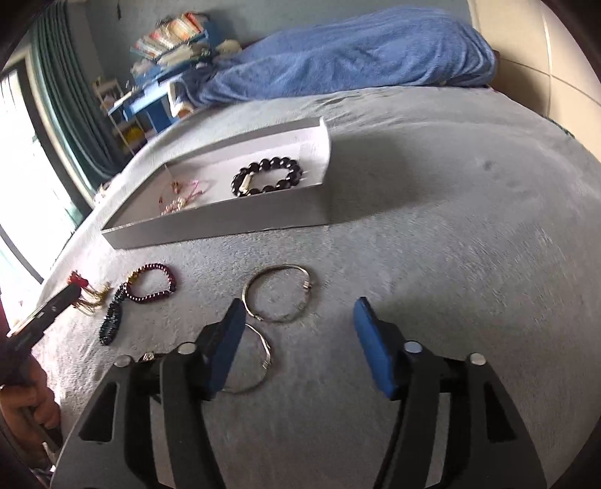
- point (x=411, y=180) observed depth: 20.0 cm
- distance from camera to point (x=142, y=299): 17.1 cm
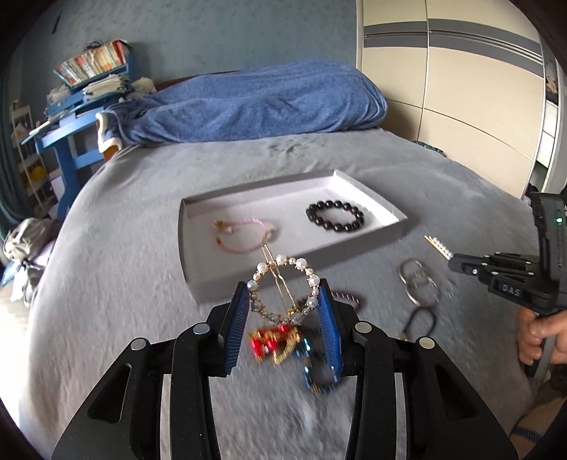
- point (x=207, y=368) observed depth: 6.1 cm
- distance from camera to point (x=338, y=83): 85.6 cm
